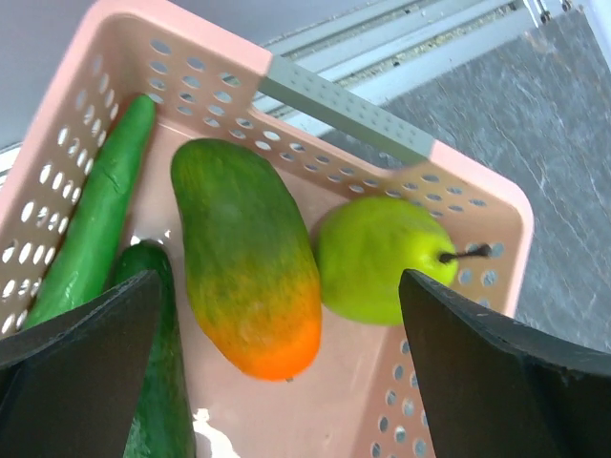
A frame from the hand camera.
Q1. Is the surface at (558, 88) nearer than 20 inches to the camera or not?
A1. yes

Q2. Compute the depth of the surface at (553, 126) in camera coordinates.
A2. 13.0 inches

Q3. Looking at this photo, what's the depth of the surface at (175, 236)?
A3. 8.7 inches

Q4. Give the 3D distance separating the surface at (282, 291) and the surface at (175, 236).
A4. 3.0 inches

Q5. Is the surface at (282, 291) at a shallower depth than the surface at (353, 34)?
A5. yes

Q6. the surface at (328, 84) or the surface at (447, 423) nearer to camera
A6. the surface at (447, 423)

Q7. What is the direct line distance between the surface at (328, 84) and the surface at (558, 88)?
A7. 10.1 inches

